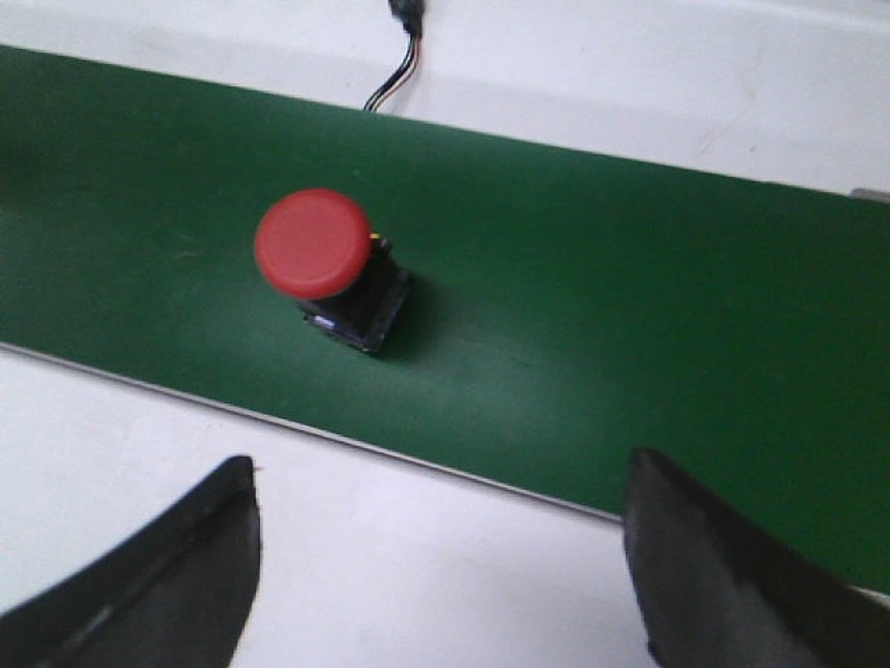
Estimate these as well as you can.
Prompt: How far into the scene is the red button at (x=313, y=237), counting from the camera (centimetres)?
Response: 20.8 centimetres

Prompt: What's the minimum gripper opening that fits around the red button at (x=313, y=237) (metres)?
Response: 0.035 metres

